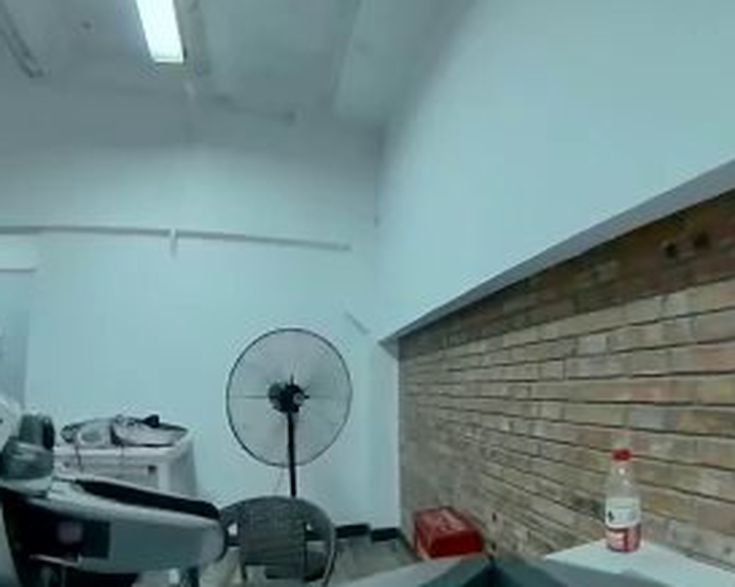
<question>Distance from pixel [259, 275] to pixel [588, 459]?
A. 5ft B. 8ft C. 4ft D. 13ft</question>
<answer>B. 8ft</answer>
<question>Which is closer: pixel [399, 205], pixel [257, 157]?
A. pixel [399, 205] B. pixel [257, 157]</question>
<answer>A. pixel [399, 205]</answer>
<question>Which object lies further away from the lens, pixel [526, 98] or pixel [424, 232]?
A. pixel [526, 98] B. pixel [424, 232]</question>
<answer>B. pixel [424, 232]</answer>
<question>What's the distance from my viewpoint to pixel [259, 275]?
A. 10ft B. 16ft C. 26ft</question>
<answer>A. 10ft</answer>
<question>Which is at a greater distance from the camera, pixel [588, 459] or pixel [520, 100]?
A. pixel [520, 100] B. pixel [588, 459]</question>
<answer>A. pixel [520, 100]</answer>
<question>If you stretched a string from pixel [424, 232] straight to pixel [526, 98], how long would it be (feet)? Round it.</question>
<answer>3ft</answer>
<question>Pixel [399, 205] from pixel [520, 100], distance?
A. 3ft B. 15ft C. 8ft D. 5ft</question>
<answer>D. 5ft</answer>
